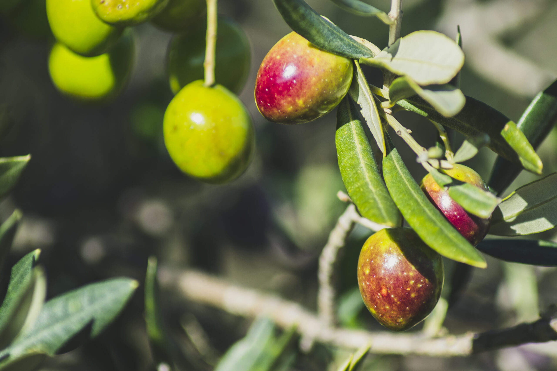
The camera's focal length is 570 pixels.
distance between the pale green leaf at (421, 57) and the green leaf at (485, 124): 2.1 cm
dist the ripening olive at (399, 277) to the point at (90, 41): 9.3 cm
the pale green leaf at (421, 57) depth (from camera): 10.1 cm
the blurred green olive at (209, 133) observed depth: 13.0 cm
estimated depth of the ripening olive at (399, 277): 11.1 cm
